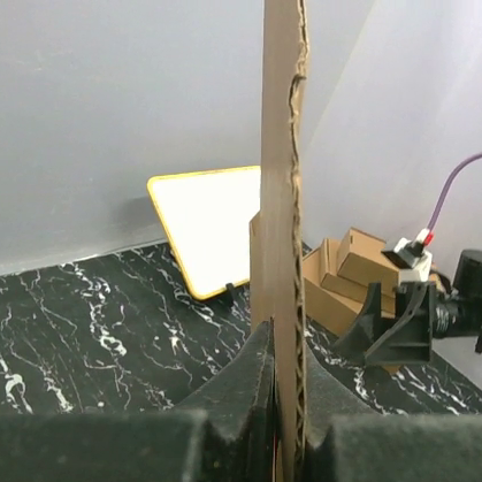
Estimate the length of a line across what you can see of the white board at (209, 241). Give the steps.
Physical size ≈ 22.5 cm
Endpoints: (202, 171), (216, 295)
Size in the image = √((216 − 202)² + (295 − 171)²) = 125 px
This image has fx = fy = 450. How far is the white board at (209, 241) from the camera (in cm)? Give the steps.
Distance from the camera = focal length × physical size ÷ size in the image = 450 × 22.5 ÷ 125 = 81.0 cm
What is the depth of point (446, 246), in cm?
89.7
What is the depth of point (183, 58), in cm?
67.7
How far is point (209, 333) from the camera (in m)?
0.705
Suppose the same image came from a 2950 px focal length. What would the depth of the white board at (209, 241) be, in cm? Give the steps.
Distance from the camera = focal length × physical size ÷ size in the image = 2950 × 22.5 ÷ 125 = 531.0 cm
